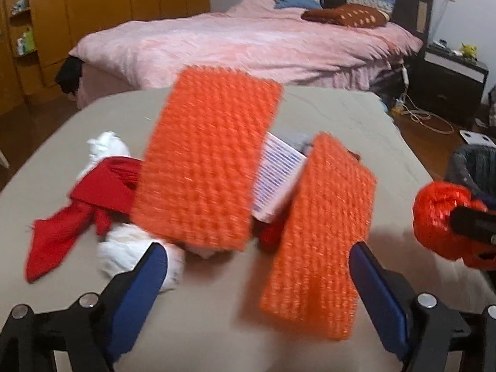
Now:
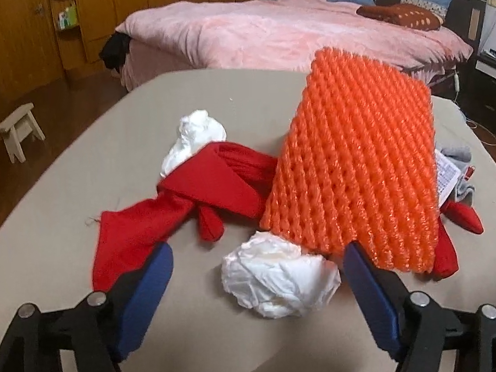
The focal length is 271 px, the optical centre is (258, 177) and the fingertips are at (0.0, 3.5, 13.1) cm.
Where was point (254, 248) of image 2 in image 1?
[113, 234]
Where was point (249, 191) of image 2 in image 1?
[129, 194]
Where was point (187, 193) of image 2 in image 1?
[87, 199]
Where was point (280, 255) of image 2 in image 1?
[128, 238]
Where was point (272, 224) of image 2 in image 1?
[134, 217]
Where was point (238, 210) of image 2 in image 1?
[122, 210]
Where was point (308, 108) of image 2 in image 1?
[163, 120]
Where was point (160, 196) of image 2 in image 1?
[71, 204]
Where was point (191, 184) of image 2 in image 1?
[90, 192]
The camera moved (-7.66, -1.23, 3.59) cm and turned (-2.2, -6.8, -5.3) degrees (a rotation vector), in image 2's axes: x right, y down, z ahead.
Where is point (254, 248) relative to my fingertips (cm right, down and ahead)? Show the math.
Same point in image 1: (113, 234)
Lens distortion: too large to triangulate
Depth: about 13.6 cm
Right of the camera = (x - centre x) * depth / focal length = (254 - 258) * 13.6 / 271 = -0.2 cm
Down from the camera = (y - centre y) * depth / focal length = (248 - 177) * 13.6 / 271 = 3.6 cm
Offset = (right, down, depth) - fingertips = (-0.2, 3.6, 13.6) - (0.0, 3.5, 13.1) = (-0.2, 0.1, 0.5) cm
Is that point where the fingertips would close? yes
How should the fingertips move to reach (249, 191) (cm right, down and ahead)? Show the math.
Same point in image 1: (129, 194)
Lens distortion: too large to triangulate
Depth: about 18.9 cm
Right of the camera = (x - centre x) * depth / focal length = (249 - 258) * 18.9 / 271 = -0.6 cm
Down from the camera = (y - centre y) * depth / focal length = (191 - 177) * 18.9 / 271 = 1.0 cm
Offset = (right, down, depth) - fingertips = (-0.6, 1.0, 18.9) - (0.0, 3.5, 13.1) = (-0.6, -2.5, 5.8) cm
Is that point where the fingertips would close? no
